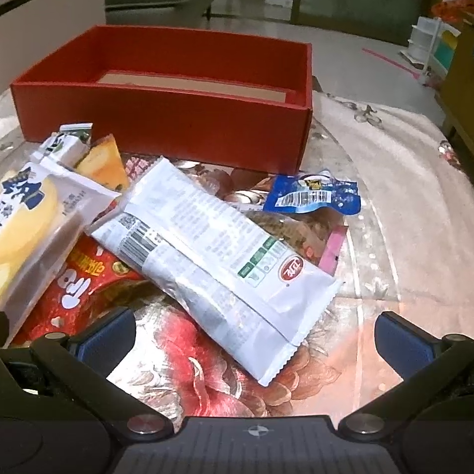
<question>Is the white wafer pack at (251, 292)'s width under 5.3 inches? (yes/no)</question>
<answer>Yes</answer>
<question>the depth at the red box at (202, 95)?</question>
<answer>About 10.9 inches</answer>
<question>How far do you reckon the red box at (202, 95) is from the white wafer pack at (251, 292)?</question>
<answer>About 6.6 inches</answer>
